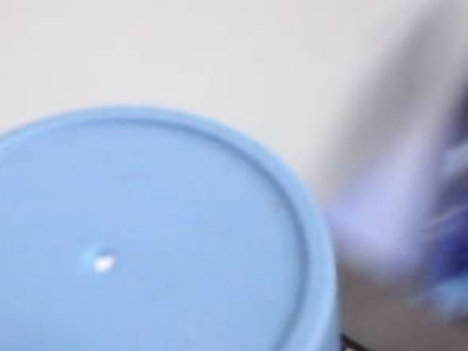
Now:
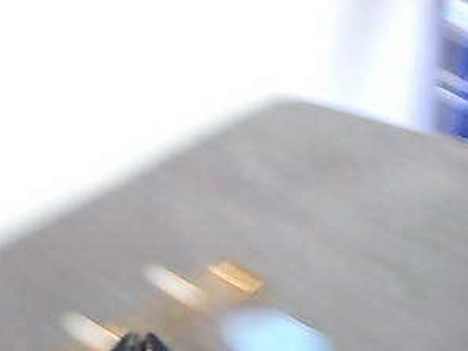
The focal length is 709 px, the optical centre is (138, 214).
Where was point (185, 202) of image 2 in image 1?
hidden
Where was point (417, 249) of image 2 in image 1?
out of view
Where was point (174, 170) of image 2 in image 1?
hidden
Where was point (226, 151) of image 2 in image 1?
hidden
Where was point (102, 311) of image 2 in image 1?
out of view
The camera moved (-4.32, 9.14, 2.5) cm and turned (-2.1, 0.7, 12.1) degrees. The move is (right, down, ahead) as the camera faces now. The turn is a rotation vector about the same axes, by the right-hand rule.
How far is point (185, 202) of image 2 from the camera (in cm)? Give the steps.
Match in image 1: hidden, so can't triangulate
Depth by eye ≈ 90.4 cm
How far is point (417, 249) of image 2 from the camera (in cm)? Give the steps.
Match in image 1: out of view, so can't triangulate
Depth by eye ≈ 78.3 cm
